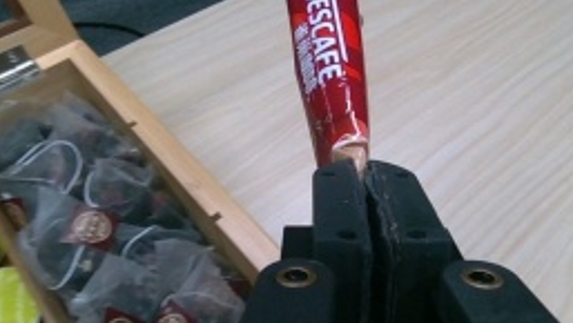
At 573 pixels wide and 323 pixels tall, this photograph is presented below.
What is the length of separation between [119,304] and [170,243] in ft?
0.10

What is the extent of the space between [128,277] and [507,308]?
16.4 centimetres

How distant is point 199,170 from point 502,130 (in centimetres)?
20.8

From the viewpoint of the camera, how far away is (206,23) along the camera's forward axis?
0.40 meters

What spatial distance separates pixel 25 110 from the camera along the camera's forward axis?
260 mm

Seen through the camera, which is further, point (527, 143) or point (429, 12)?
point (429, 12)

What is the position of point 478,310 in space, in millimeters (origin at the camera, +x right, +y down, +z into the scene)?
(26, 20, 63)

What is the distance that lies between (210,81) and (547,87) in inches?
9.54

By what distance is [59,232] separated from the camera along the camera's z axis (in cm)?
20.8

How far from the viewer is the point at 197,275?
0.593 feet

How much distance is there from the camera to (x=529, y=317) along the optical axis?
61 millimetres

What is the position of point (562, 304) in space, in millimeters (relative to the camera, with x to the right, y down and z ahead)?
(142, 74, 237)

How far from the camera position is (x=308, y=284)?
70mm

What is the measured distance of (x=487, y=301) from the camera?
0.07 meters

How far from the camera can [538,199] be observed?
276mm

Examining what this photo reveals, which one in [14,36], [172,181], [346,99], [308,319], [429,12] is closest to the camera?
[308,319]

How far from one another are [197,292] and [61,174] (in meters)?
0.10

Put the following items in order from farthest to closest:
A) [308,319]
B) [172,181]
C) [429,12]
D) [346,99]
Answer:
[429,12]
[172,181]
[346,99]
[308,319]

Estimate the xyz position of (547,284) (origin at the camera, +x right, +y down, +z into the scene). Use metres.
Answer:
(0.138, 0.065, 0.243)

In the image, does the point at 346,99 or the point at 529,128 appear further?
the point at 529,128

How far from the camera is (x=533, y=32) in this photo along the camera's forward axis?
1.228 feet

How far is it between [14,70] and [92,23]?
1275 millimetres

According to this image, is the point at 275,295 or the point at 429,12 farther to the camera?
the point at 429,12
